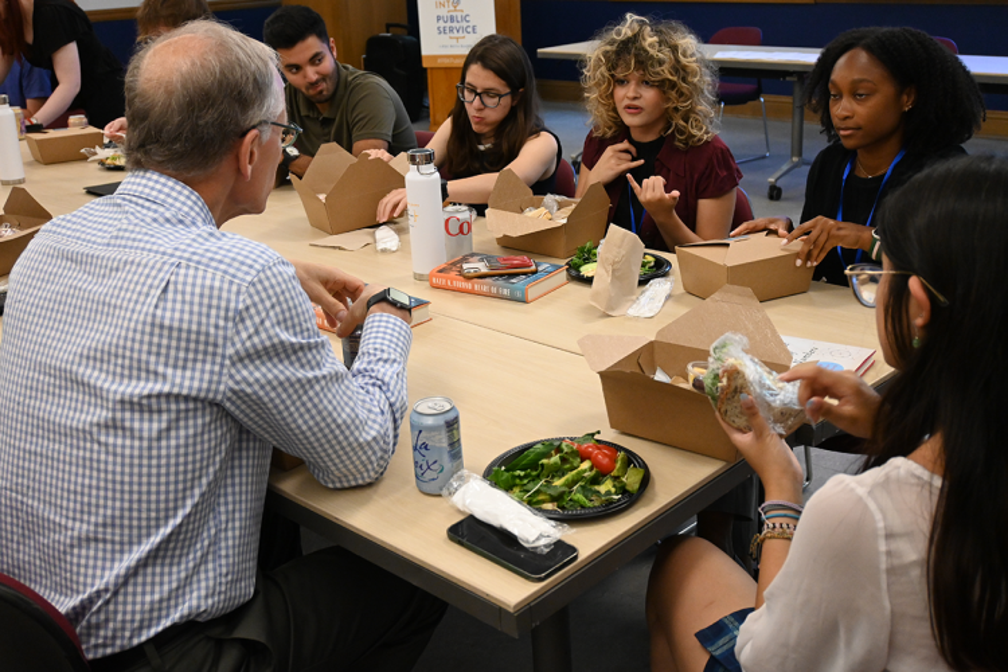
Query: Work out how far the white water bottle near (425, 213) is from the camera's viewpoint. Measure in centimetres.
Result: 258 cm
Query: How wide is the white water bottle near (425, 213) from the gripper's point of view? Measure in centimetres.
Result: 6 cm
Query: Is the breadth of the brown kraft takeout box near (672, 358) smaller than 30 cm? Yes or no?
Result: yes
Query: The white water bottle near (425, 213) vs the black plate near (581, 511): which is larger in real life?
Result: the white water bottle
Query: Next: overall length of the black smartphone near (511, 550). Measure in centimetres.
Result: 15 cm
Query: Looking at this picture, how long is the book cover near (499, 282)? Measure in centimetres.
Result: 25 cm
Query: How do the black smartphone near (511, 550) and the book cover near (499, 282) compare, which is closer to the camera?
Result: the black smartphone
